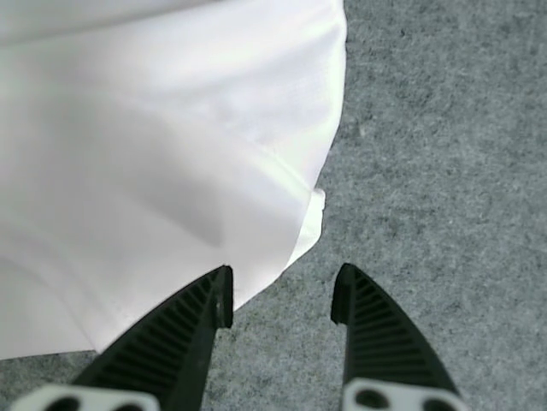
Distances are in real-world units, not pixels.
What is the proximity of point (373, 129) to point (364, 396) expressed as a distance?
138 millimetres

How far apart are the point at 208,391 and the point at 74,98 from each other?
152 millimetres

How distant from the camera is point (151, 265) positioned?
0.601 ft

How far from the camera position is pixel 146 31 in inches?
7.21

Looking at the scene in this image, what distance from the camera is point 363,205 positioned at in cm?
18.7

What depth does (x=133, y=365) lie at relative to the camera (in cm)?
8.3

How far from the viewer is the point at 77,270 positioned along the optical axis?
18.3 cm

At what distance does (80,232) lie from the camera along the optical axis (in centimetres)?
18.2

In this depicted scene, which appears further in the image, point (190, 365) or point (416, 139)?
point (416, 139)

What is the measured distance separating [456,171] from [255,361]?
0.439ft

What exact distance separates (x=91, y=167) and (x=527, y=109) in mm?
211

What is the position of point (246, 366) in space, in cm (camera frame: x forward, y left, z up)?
(18.6, 1.6, -7.7)

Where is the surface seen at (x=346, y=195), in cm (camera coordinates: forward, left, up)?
(18.6, -3.2, 0.5)

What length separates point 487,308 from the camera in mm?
188

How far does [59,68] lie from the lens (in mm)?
181

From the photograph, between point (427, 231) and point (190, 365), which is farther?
point (427, 231)

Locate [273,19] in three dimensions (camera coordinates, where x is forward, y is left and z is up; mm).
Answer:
(185, 3, 89)

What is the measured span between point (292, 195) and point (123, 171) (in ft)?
0.265

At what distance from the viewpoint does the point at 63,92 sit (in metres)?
0.181

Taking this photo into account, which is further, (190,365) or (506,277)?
(506,277)

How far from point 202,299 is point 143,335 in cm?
2.1
